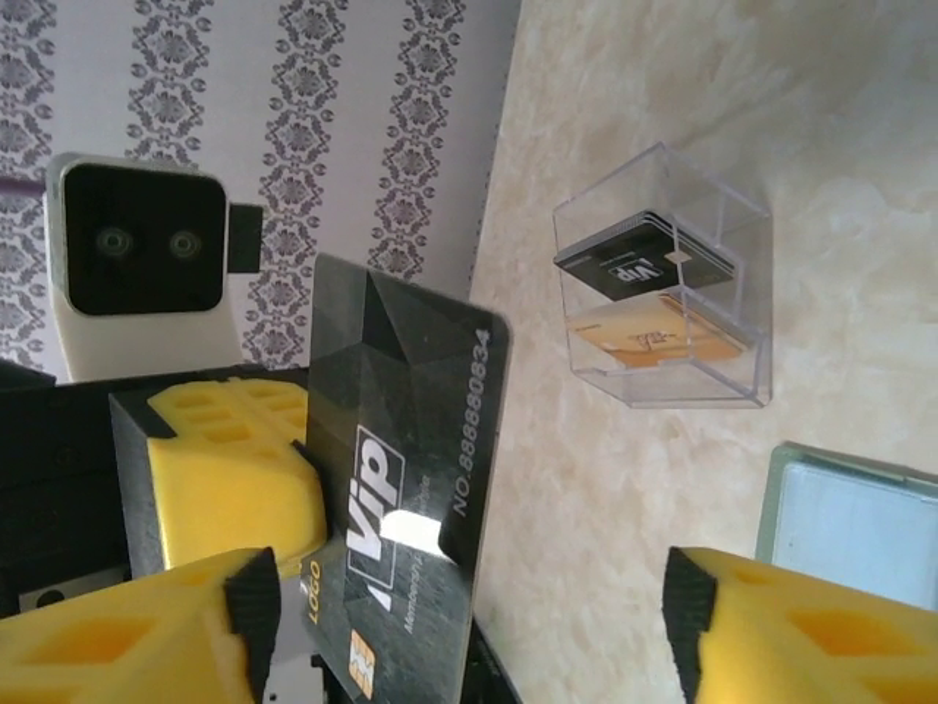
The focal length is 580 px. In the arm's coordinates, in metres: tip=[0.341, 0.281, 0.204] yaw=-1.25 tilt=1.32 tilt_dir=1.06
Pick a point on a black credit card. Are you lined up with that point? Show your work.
Black credit card: at (630, 260)
Spot straight below the gripper: (473, 576)
Error right in the picture ≈ -0.121 m (as if seen from straight overhead; perspective puts the point's pixel right of the landing spot)
Error up in the picture ≈ 0.151 m
Picture right, in the arm's axes = (cos(yaw), sin(yaw)) = (cos(-1.25), sin(-1.25)) = (0.315, -0.949)
Picture up, in the arm's axes = (-sin(yaw), cos(yaw)) = (0.949, 0.315)
Move = error right × picture right + error up × picture up = -0.121 × (0.315, -0.949) + 0.151 × (0.949, 0.315) = (0.105, 0.162) m
Target = tip + move = (0.341, 0.281) + (0.105, 0.162) = (0.446, 0.443) m
Distance to move = √(0.105² + 0.162²) = 0.193 m
Lined up (within 0.02 m)? 0.193 ≥ 0.02, so no
